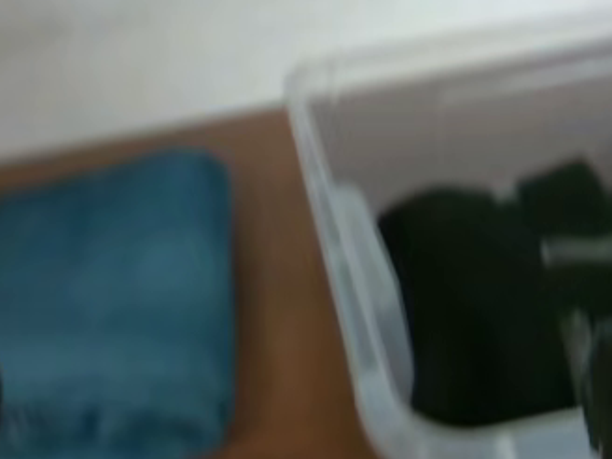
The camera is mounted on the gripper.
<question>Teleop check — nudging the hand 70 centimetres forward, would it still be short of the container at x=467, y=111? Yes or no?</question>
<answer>No</answer>
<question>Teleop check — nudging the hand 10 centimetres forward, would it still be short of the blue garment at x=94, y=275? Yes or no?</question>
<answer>Yes</answer>
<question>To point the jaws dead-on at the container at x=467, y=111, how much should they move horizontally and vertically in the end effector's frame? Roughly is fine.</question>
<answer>Move 11 centimetres to the right and 8 centimetres down.</answer>
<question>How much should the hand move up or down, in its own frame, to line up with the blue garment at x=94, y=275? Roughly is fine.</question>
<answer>Move 16 centimetres down.</answer>
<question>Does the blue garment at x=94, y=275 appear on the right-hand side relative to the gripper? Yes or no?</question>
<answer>No</answer>
